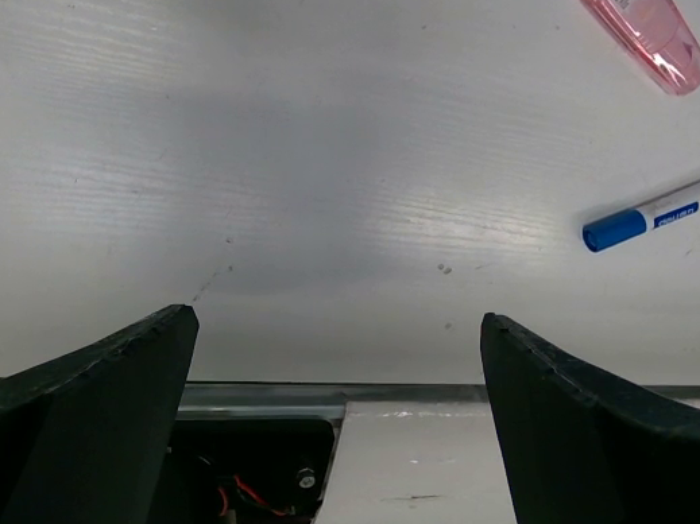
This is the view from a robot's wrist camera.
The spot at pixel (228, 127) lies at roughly 23.2 centimeters from the camera.
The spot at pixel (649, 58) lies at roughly 25.0 centimeters from the camera.
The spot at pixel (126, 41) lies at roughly 20.8 centimeters from the camera.
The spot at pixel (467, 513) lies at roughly 41.4 centimeters from the camera.
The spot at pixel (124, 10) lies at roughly 20.2 centimeters from the camera.
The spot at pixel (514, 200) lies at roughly 28.2 centimeters from the camera.
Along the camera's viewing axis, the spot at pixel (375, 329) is 30.6 centimeters out.
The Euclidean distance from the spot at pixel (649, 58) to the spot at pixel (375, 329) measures 19.6 centimeters.
